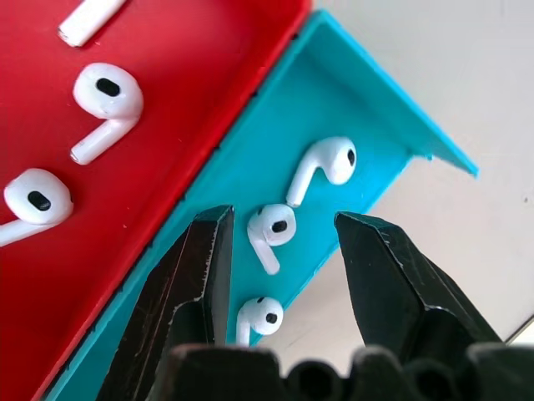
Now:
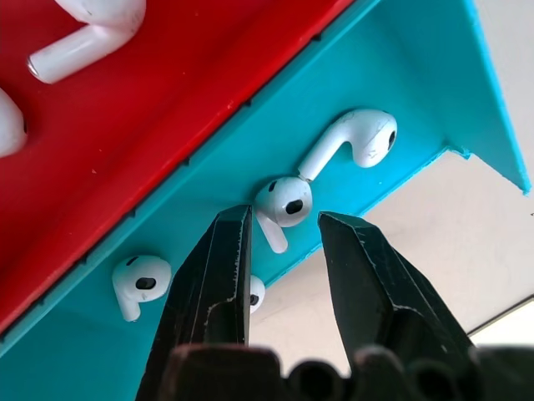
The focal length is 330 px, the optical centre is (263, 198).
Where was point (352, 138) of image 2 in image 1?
[320, 162]
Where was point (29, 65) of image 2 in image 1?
[71, 155]
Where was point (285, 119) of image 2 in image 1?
[264, 157]
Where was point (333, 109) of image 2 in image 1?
[301, 143]
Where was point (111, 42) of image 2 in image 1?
[123, 127]
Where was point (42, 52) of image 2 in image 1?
[79, 144]
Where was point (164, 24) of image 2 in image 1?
[159, 108]
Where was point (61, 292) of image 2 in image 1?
[106, 317]
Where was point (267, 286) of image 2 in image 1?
[285, 306]
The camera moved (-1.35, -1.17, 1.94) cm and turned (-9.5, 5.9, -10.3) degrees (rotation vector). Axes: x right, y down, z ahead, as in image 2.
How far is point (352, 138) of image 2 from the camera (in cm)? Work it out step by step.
Same point in image 1: (320, 162)
Lens distortion: small
With the camera's turn undone = (320, 162) rotated by (9.5, -5.9, 10.3) degrees = (297, 114)
Shift in x = 297 - 352 = -55 px
Pixels from centre = 297 - 263 = 34 px
Depth = (focal length * move right - pixels from centre * move ahead) / shift = (330 * (-1.35) - 34 * 1.94) / (-55) = (-445.5 - 65.96) / (-55) = -511.46 / (-55) = 9.3 cm
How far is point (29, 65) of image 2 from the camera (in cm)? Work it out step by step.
Same point in image 1: (71, 155)
Lens distortion: small
With the camera's turn undone = (71, 155) rotated by (9.5, -5.9, 10.3) degrees = (29, 51)
Shift in y = 51 - 65 = -14 px
Pixels from centre = 51 - 198 = -147 px
Depth = (focal length * move down - pixels from centre * move ahead) / shift = (330 * (-1.17) - (-147) * 1.94) / (-14) = (-386.1 - (-285.18)) / (-14) = -100.92 / (-14) = 7.2 cm
